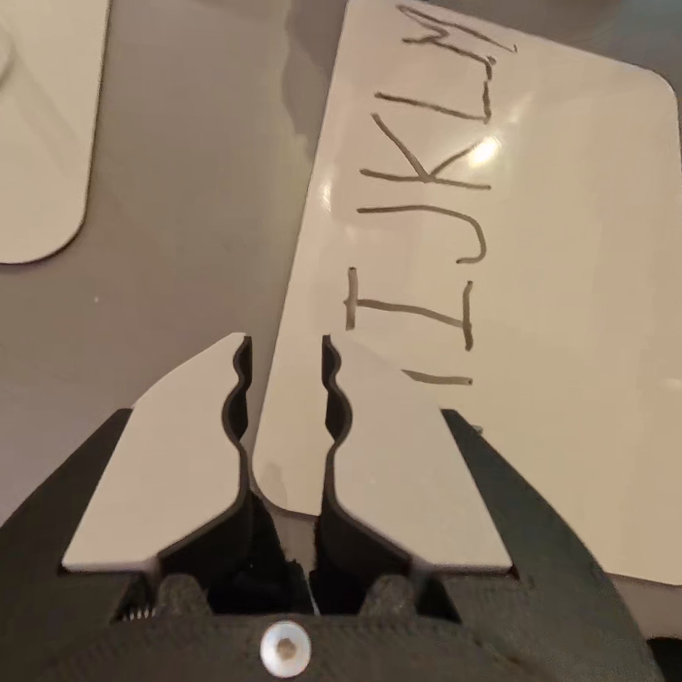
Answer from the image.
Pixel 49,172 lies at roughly 0.19 m from the camera.
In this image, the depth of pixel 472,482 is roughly 0.08 m.
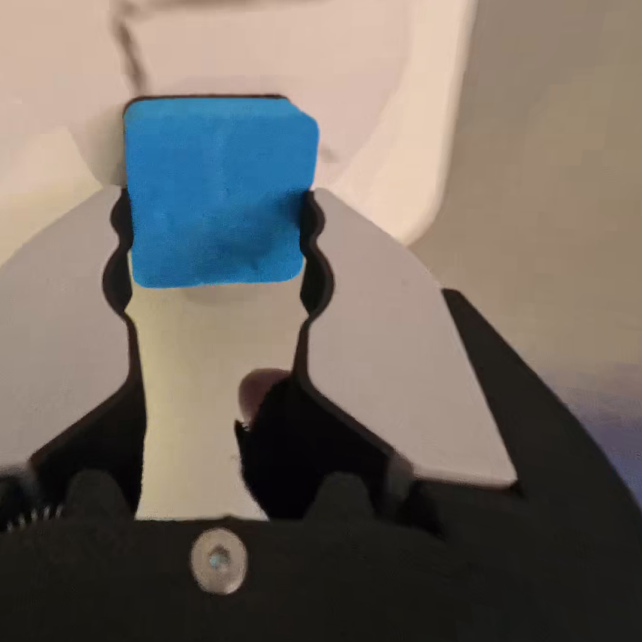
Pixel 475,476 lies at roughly 0.07 m from the camera.
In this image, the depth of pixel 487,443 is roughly 0.08 m.
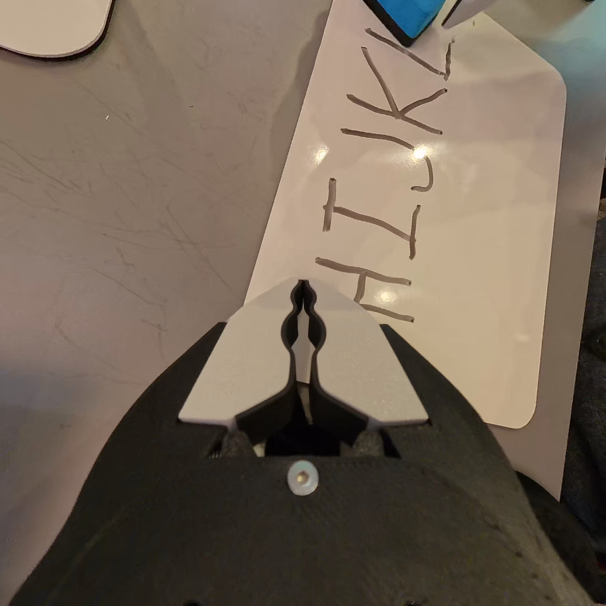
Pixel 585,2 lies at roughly 0.26 m from the camera.
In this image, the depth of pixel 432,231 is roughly 0.18 m.
